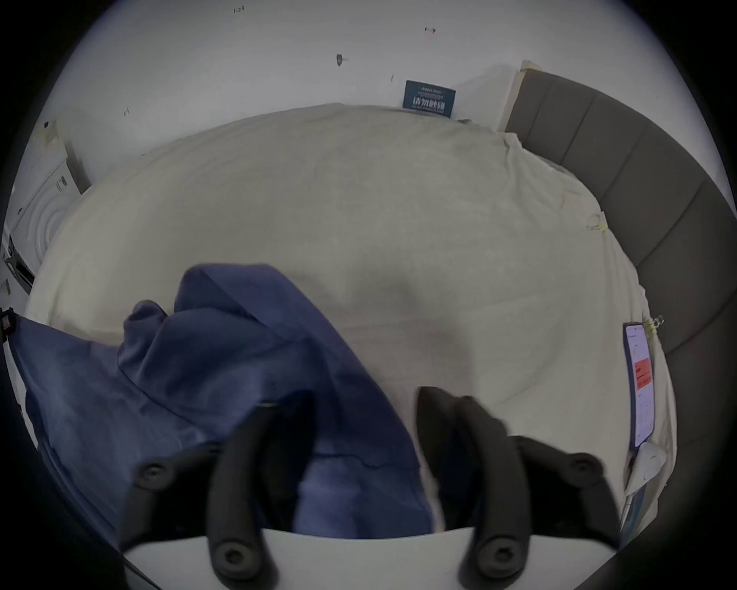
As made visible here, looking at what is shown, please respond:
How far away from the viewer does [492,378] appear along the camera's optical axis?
12.3 cm

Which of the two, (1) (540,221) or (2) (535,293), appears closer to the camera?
(2) (535,293)

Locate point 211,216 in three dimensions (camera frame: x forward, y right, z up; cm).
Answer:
(18.9, -17.3, 8.7)

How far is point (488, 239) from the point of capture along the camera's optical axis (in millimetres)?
187

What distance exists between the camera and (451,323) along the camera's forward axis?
0.143m

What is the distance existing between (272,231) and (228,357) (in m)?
0.113

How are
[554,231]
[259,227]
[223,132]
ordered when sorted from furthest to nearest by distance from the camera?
[223,132] → [554,231] → [259,227]

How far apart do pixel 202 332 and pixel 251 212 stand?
0.437ft

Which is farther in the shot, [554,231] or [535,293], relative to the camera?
[554,231]

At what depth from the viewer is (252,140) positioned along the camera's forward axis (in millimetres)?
323

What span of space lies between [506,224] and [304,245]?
213 mm

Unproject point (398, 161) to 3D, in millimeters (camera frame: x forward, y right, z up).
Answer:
(264, 41, 185)

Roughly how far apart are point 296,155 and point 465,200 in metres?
0.243

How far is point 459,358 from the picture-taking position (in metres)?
0.130

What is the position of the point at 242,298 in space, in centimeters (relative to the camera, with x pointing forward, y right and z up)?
(12.5, -8.1, -0.2)

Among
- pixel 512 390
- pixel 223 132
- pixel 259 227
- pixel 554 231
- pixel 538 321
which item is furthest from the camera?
pixel 223 132

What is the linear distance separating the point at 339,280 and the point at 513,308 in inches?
5.46

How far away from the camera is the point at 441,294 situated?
154mm

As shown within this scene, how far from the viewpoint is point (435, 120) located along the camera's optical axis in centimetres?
48.0

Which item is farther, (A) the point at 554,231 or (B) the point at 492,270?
(A) the point at 554,231

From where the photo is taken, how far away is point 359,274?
15.9 cm

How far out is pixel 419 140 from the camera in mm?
330

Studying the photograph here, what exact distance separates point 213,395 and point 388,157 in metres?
0.332
